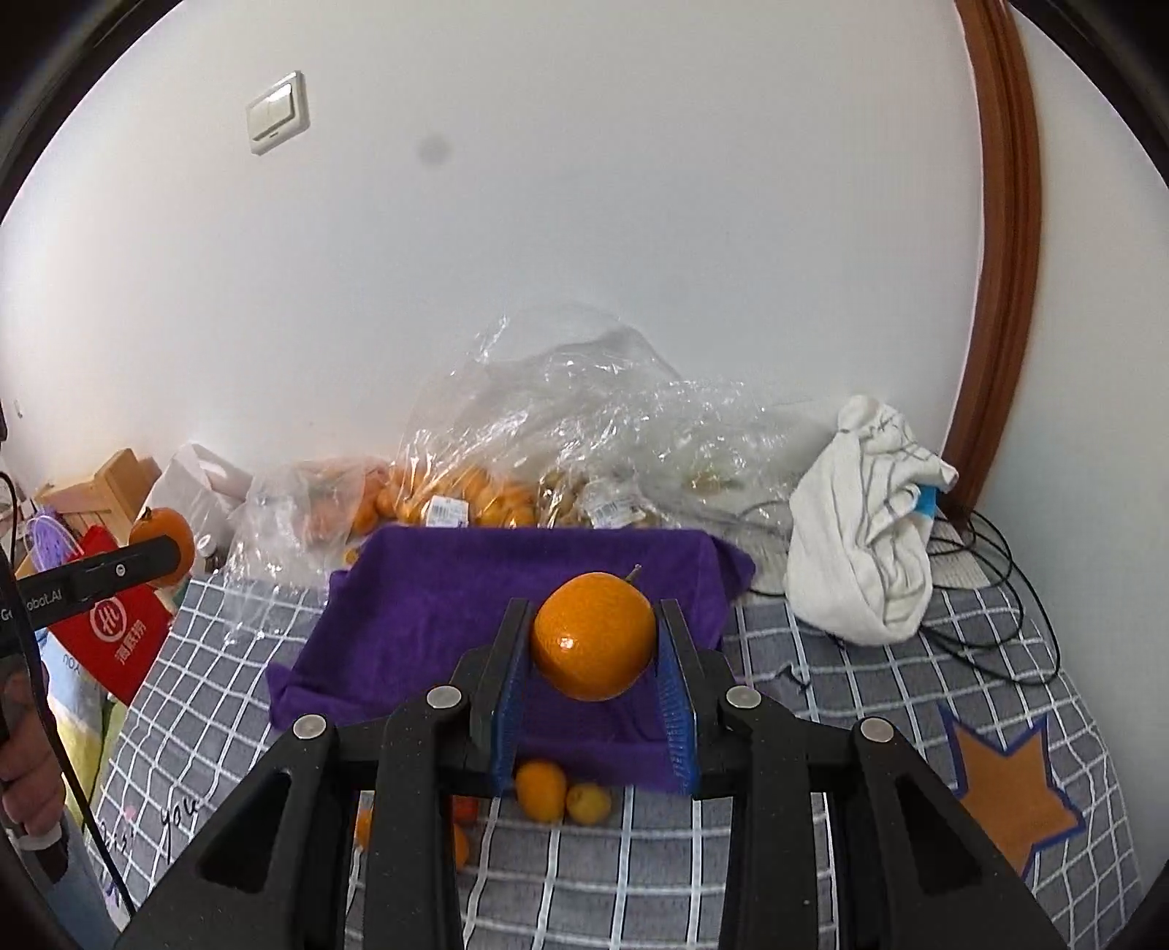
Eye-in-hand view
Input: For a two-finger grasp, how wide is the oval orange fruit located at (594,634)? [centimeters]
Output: 3.1 centimeters
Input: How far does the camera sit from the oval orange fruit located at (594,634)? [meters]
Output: 0.099 meters
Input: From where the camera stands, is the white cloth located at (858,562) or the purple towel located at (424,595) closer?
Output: The white cloth
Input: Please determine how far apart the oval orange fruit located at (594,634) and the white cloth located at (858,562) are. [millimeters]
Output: 279 millimeters
